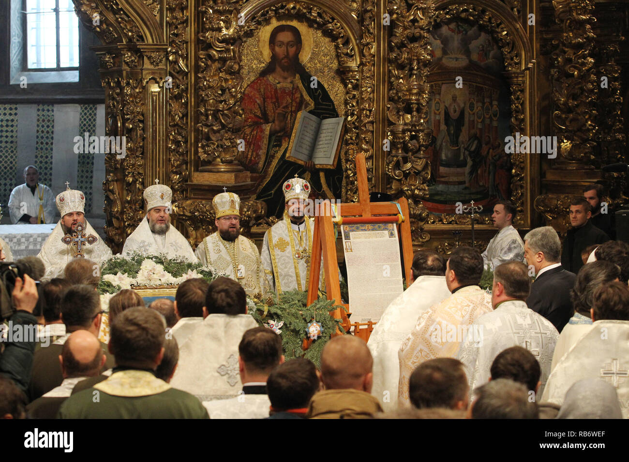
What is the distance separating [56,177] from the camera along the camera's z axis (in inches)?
723

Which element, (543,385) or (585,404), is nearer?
(585,404)

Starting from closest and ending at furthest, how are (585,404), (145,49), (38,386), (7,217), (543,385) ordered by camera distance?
(585,404)
(38,386)
(543,385)
(145,49)
(7,217)

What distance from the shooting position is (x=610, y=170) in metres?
9.91

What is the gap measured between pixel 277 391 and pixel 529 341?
214 cm

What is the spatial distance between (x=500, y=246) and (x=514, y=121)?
303 centimetres

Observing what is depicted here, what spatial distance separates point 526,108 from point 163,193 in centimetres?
591

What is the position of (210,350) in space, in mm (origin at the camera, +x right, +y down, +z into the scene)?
(-624, 720, 5055)

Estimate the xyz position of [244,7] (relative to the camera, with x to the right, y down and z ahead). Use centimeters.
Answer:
(-94, -299, 1125)

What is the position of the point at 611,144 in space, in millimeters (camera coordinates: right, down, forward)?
(4389, -1284, 12438)

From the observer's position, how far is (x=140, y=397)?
143 inches

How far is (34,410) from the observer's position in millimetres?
3979

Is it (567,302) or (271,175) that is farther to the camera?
(271,175)

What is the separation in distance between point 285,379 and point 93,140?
15.6 m

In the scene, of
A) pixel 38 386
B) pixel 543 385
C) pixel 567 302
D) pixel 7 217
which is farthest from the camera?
pixel 7 217

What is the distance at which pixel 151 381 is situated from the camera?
12.2 feet

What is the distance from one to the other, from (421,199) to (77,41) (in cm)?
1098

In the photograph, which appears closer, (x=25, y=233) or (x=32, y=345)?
(x=32, y=345)

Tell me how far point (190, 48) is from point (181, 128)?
3.50ft

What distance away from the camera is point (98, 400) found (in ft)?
11.8

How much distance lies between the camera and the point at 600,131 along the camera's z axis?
1234 cm

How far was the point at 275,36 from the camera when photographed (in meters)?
11.6

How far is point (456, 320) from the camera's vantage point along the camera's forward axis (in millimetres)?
5625
